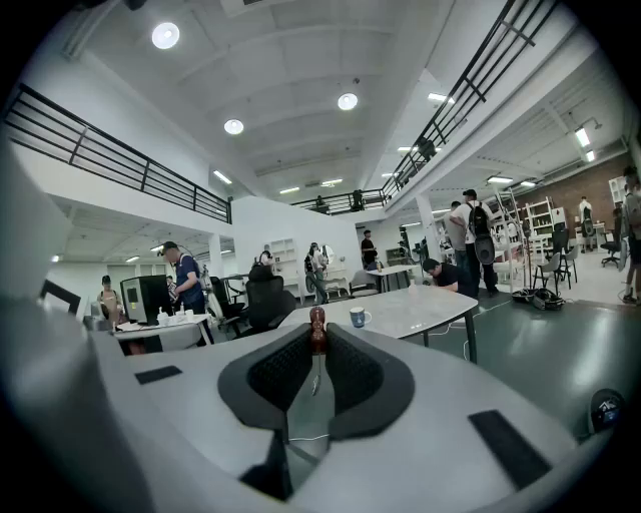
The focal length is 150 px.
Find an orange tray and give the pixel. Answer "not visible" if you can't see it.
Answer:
not visible
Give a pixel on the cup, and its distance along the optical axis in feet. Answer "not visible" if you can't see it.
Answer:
<357, 317>, 2.0 feet
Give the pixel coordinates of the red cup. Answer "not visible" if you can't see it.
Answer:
not visible
